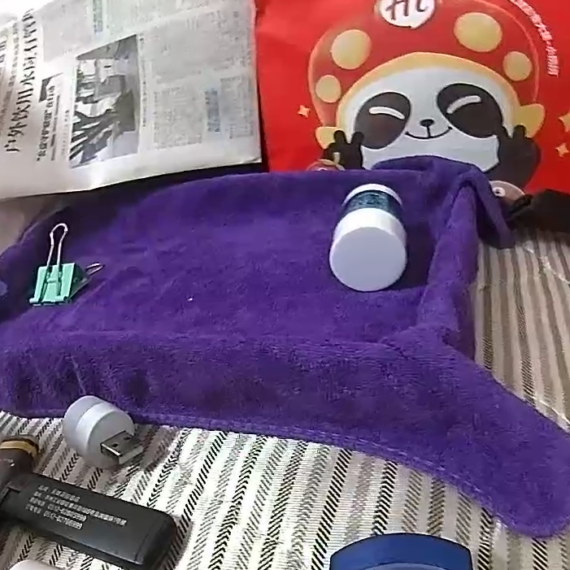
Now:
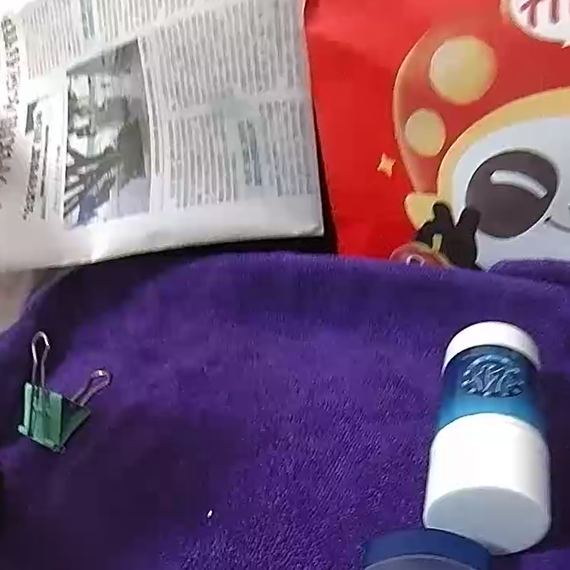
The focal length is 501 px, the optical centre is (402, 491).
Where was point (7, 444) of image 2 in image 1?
[17, 315]
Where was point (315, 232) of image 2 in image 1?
[255, 161]
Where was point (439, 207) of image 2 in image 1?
[337, 134]
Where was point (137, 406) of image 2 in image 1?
[128, 271]
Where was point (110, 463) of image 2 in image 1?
[112, 297]
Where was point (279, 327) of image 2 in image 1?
[229, 222]
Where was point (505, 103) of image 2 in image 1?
[376, 66]
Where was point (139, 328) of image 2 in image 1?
[122, 238]
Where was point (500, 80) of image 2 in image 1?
[373, 53]
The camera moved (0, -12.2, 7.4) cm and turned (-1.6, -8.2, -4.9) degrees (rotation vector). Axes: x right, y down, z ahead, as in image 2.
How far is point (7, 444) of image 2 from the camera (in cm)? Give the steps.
In image 1: (17, 315)
Lens distortion: too large to triangulate
Depth by eye ≈ 20.5 cm
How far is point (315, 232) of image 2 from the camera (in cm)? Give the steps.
In image 1: (255, 161)
Lens distortion: too large to triangulate
Depth by eye ≈ 21.7 cm
